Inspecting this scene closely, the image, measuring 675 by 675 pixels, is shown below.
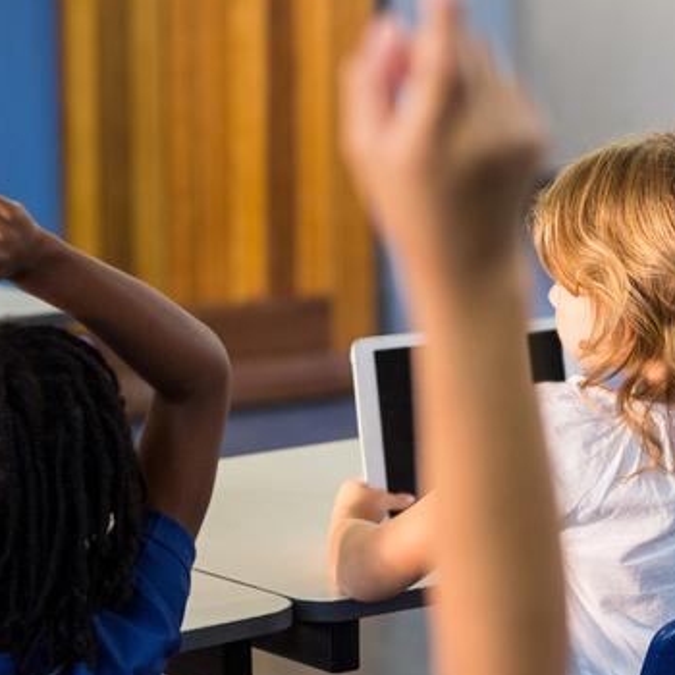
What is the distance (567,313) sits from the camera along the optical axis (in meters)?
3.68

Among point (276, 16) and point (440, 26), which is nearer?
point (440, 26)

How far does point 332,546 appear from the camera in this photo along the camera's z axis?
13.5ft

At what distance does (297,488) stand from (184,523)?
1986 mm

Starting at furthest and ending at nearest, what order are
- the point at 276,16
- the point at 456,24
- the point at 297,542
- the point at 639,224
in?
1. the point at 276,16
2. the point at 297,542
3. the point at 639,224
4. the point at 456,24

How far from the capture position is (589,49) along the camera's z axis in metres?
11.4

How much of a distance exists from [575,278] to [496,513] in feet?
7.67

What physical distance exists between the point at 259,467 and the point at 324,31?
5.59 meters

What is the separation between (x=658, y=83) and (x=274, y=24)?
1274 millimetres

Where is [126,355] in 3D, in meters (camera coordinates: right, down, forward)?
(-0.16, 0.01, 2.97)

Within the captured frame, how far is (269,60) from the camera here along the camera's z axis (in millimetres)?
10595

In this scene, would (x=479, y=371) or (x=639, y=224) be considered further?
(x=639, y=224)

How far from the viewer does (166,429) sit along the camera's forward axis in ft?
9.96

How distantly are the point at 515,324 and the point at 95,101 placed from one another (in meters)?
8.80

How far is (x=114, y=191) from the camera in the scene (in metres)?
10.3

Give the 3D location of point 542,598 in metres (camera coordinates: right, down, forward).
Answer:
(0.07, 0.09, 1.35)

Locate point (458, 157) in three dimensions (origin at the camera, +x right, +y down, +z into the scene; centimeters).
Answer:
(4, -5, 116)

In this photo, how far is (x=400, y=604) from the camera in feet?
13.7

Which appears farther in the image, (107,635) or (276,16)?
(276,16)

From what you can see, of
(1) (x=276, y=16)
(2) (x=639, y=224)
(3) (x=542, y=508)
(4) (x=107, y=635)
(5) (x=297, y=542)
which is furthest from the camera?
(1) (x=276, y=16)

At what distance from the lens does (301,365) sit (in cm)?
1069

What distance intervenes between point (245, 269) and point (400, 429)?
611 cm

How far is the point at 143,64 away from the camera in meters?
10.2
